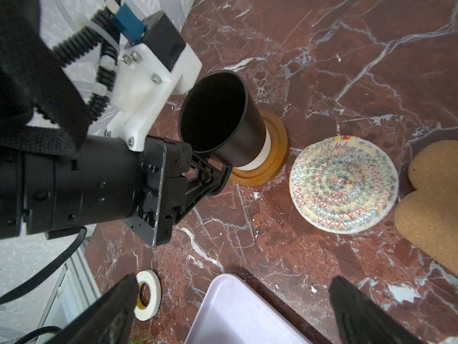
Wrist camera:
Please say if the lavender plastic tray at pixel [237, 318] is on the left or right of the tool.
Right
Along the line the hand is pointing, how far ahead of the fingertips does the lavender plastic tray lie?
About 0.084 metres
Q: Based on the wrist camera image, which vertical direction must the end effector shift to point directly at the lavender plastic tray?
Down
